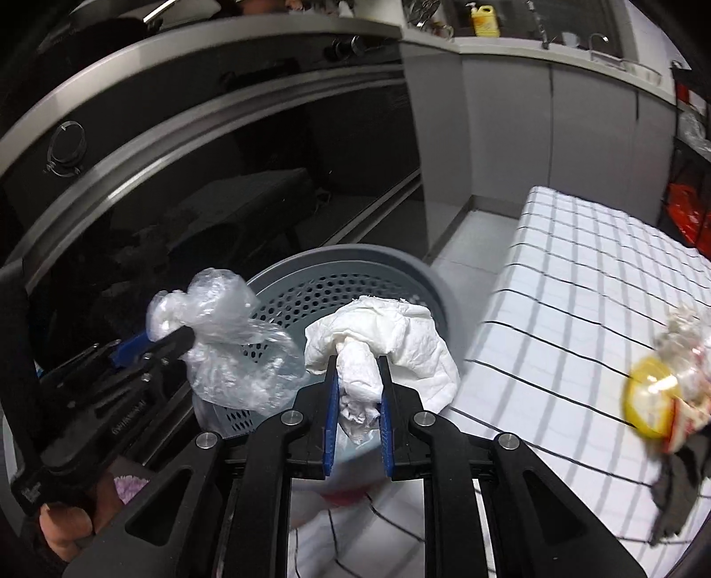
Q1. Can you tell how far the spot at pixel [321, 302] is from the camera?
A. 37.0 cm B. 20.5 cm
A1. A.

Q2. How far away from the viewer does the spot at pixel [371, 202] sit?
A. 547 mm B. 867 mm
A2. A.

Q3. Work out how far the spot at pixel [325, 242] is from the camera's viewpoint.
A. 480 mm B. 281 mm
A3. A.

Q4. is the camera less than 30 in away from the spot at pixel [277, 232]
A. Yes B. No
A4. A.

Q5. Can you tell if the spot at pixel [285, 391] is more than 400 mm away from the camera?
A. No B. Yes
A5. A.

